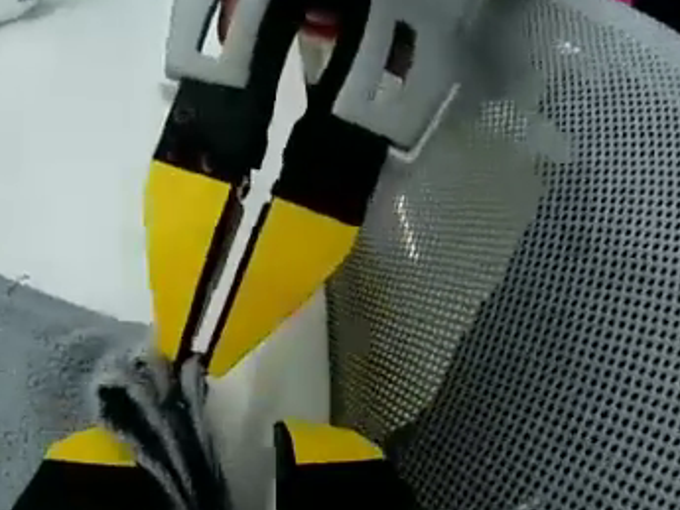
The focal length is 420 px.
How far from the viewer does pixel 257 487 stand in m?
0.127

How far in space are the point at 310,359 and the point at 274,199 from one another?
3.91 inches

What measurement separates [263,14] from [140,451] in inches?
4.35

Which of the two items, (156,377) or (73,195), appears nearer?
(156,377)

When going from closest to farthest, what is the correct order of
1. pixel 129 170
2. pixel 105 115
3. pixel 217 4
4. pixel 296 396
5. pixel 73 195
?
pixel 217 4, pixel 296 396, pixel 73 195, pixel 129 170, pixel 105 115

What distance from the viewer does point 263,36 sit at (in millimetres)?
95

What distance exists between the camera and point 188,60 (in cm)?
9.0

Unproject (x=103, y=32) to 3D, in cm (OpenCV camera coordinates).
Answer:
(-27.0, -27.2, 38.9)

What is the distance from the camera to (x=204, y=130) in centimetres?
9.1

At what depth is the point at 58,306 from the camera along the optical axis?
140 millimetres

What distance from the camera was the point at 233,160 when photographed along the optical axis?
9.2 cm

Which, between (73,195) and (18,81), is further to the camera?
(18,81)

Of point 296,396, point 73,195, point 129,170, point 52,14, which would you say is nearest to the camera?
point 296,396

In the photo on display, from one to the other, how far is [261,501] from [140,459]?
0.064m

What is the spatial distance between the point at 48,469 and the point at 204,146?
8.2 cm

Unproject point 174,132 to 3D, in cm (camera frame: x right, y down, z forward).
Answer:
(-3.8, -2.9, 8.9)

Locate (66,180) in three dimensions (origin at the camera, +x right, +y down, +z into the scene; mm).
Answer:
(-155, -43, 199)

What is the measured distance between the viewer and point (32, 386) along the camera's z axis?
0.110 m

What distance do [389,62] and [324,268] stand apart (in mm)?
55

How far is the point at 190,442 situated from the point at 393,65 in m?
0.106

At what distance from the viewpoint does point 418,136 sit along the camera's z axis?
0.099 m

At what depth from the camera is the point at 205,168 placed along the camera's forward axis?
0.090 meters

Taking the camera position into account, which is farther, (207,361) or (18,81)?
(18,81)
